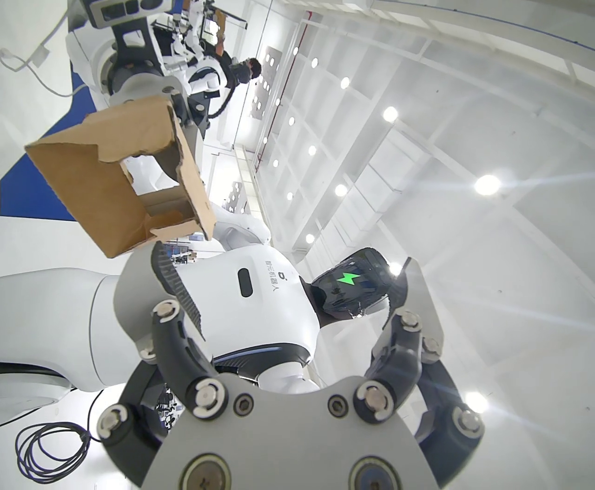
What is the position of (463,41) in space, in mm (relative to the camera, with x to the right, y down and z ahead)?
(2912, -3532, 3339)

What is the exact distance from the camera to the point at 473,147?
3.36 meters

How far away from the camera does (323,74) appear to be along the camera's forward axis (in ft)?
19.09

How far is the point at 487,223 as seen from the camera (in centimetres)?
302.7

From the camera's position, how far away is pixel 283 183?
7548mm

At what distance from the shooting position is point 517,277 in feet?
8.55

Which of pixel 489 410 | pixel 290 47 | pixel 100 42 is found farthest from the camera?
pixel 290 47

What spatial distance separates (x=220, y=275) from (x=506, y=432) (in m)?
3.84

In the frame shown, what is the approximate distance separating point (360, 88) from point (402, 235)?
3.55 meters

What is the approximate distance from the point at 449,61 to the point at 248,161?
253.57 inches

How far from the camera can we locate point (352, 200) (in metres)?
5.30

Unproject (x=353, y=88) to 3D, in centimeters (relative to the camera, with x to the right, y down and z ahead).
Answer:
(149.0, -382.2, 509.0)

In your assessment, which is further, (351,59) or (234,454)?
(351,59)

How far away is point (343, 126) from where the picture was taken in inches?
212.04

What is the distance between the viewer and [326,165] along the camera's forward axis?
587.3cm

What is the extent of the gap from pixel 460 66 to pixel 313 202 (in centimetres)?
398.5

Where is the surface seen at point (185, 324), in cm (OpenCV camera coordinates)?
(-3.8, 2.7, 8.0)

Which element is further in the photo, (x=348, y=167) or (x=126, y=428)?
(x=348, y=167)

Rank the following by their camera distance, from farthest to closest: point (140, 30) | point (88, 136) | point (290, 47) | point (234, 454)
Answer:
point (290, 47) > point (140, 30) > point (88, 136) > point (234, 454)

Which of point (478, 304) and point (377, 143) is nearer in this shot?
point (478, 304)

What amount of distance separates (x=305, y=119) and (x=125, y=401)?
7612mm

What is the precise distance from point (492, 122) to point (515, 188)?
115.2 cm

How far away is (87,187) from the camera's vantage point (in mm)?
133
